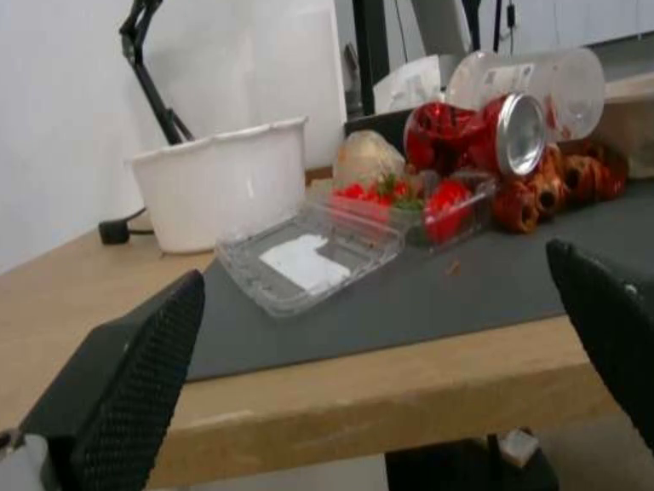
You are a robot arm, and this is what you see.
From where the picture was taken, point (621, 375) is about 90 mm away.
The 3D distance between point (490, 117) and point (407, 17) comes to 2571 mm.
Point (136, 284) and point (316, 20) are 485 mm apart.
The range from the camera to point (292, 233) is 436 mm.
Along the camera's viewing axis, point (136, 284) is 427 mm out.
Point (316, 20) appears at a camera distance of 737 mm.
